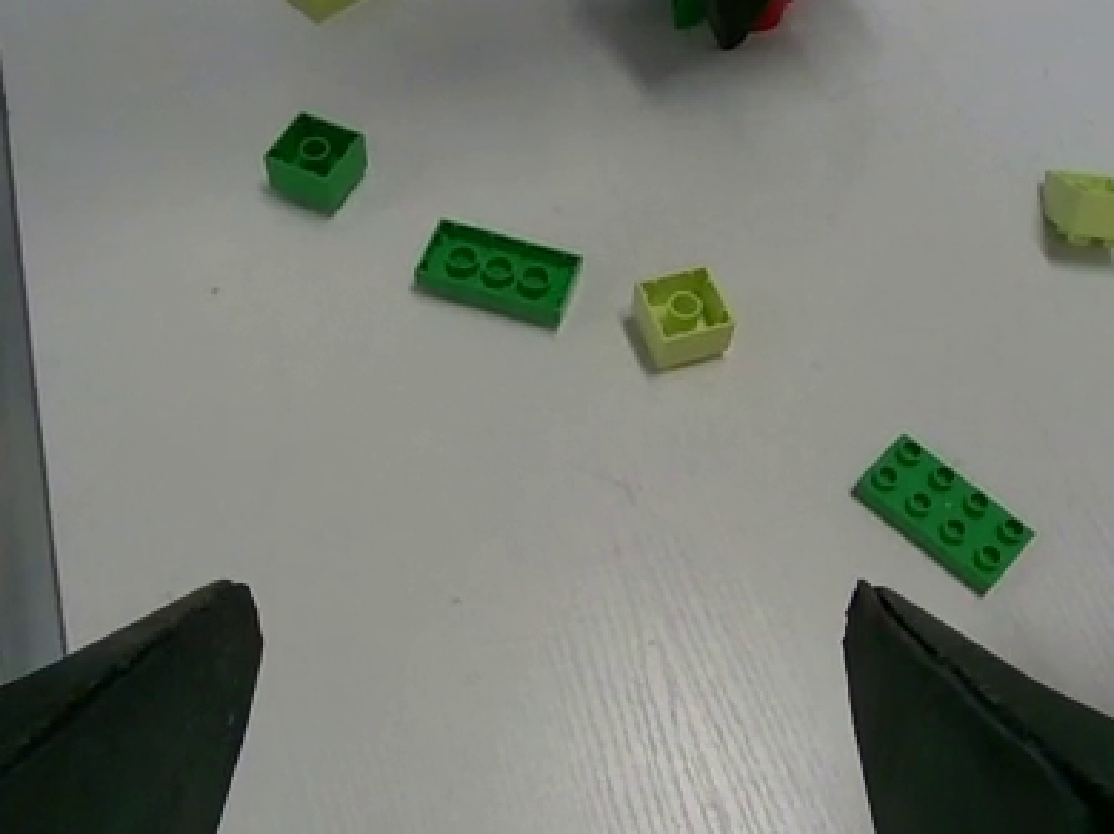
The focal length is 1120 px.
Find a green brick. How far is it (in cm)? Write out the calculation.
Position in the image: (912, 486)
Edge pixels: (877, 461), (1010, 565)
Span in pixels = sqrt((1010 - 877)^2 + (565 - 461)^2) = 169 px
Actual span ≈ 6.3 cm
Distance from the camera = focal length * actual span / span in pixels = 1120 * 6.3 / 169 = 41.8 cm
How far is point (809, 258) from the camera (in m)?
0.50
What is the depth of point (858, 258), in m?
0.50
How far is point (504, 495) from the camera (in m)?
0.43
